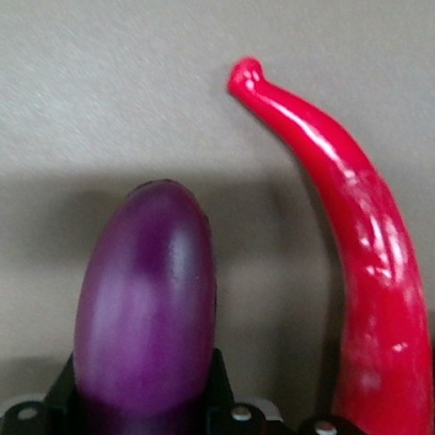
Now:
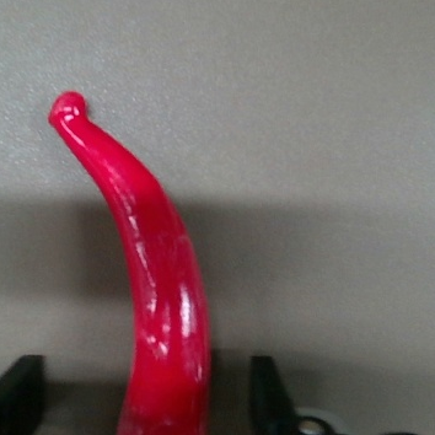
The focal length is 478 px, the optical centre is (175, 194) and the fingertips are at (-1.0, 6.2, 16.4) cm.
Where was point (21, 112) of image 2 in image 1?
[200, 82]
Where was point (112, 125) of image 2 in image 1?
[287, 84]
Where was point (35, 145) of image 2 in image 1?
[217, 114]
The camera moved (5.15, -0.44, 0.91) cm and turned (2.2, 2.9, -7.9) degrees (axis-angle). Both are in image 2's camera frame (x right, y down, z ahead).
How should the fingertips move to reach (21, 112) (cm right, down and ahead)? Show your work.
Same point in image 1: (200, 82)
Lens distortion: small
With the camera's turn undone = (200, 82) rotated by (-2.2, -2.9, 7.9) degrees = (189, 104)
Disparity in x = 189 - 21 = 168 px
Pixels from centre = 189 - 175 = 14 px
Depth = (focal length * move right - pixels from centre * move ahead) / disparity = (478 * 5.15 - 14 * 0.91) / 168 = (2461.7 - 12.74) / 168 = 2448.96 / 168 = 14.6 cm
Right of the camera = (x - centre x) * depth / focal length = (21 - 175) * 14.6 / 478 = -4.7 cm
Down from the camera = (y - centre y) * depth / focal length = (112 - 194) * 14.6 / 478 = -2.5 cm
Offset = (right, down, depth) - fingertips = (-4.7, -2.5, 14.6) - (-1.0, 6.2, 16.4) = (-3.7, -8.7, -1.8) cm
If I closed now, would that point be between the fingertips? no
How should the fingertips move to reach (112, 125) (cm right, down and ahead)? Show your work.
Same point in image 1: (287, 84)
Lens distortion: small
With the camera's turn undone = (287, 84) rotated by (-2.2, -2.9, 7.9) degrees = (274, 119)
Disparity in x = 274 - 112 = 162 px
Pixels from centre = 274 - 175 = 99 px
Depth = (focal length * move right - pixels from centre * move ahead) / disparity = (478 * 5.15 - 99 * 0.91) / 162 = (2461.7 - 90.09) / 162 = 2371.61 / 162 = 14.6 cm
Right of the camera = (x - centre x) * depth / focal length = (112 - 175) * 14.6 / 478 = -1.9 cm
Down from the camera = (y - centre y) * depth / focal length = (125 - 194) * 14.6 / 478 = -2.1 cm
Offset = (right, down, depth) - fingertips = (-1.9, -2.1, 14.6) - (-1.0, 6.2, 16.4) = (-0.9, -8.3, -1.8) cm
If I closed now, would that point be between the fingertips? no
